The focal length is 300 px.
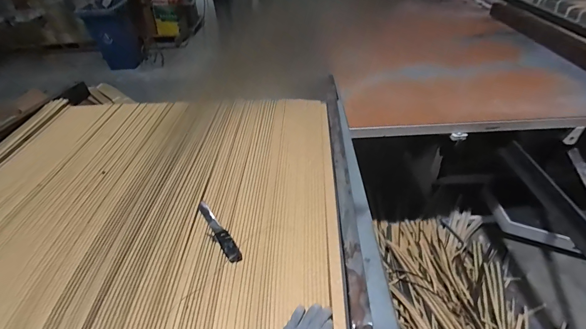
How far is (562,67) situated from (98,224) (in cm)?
203.1

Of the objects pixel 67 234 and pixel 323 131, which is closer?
pixel 67 234

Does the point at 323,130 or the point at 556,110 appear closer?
the point at 323,130

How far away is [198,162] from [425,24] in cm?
202.3

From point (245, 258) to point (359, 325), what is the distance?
0.27 meters

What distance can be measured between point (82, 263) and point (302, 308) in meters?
0.50

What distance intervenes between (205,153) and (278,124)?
0.28 m

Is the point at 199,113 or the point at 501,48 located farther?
the point at 501,48

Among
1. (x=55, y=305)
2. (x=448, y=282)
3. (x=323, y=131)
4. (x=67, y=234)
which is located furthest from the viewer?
(x=448, y=282)

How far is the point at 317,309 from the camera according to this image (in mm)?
565

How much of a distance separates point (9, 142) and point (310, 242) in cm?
118.1

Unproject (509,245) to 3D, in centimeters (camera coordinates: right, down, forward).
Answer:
(119.5, 45.0, 164.1)

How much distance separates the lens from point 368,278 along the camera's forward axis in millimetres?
695

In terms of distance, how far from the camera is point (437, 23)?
2.13 metres

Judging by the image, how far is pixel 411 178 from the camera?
195.0 cm

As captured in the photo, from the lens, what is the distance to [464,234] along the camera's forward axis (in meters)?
1.66

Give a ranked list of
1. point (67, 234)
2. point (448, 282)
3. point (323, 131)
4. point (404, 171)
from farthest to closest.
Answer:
point (404, 171) → point (448, 282) → point (323, 131) → point (67, 234)

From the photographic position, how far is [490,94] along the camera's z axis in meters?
1.29

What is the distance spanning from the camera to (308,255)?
26.48 inches

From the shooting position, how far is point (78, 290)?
61.8 cm

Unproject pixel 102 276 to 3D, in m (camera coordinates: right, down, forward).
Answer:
(-0.412, 0.243, 0.642)

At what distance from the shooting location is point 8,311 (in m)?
0.59

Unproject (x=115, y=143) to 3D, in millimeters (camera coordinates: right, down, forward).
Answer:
(-607, -72, 1018)
